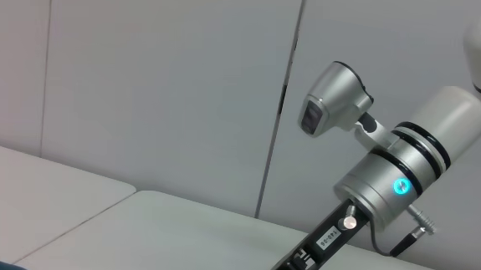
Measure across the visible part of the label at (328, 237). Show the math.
Physical size ≈ 2.1 cm
Opposite edges: (319, 247), (337, 229)
Size in pixels = √((337 - 319)² + (247 - 229)²) = 25 px
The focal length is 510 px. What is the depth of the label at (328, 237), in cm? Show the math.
Depth = focal length · physical size / size in pixels = 510 · 2.1 / 25 = 42.8 cm
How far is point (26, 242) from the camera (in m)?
0.583
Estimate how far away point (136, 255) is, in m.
0.600
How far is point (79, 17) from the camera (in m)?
0.788
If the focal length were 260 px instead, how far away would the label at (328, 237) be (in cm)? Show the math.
Depth = focal length · physical size / size in pixels = 260 · 2.1 / 25 = 21.8 cm
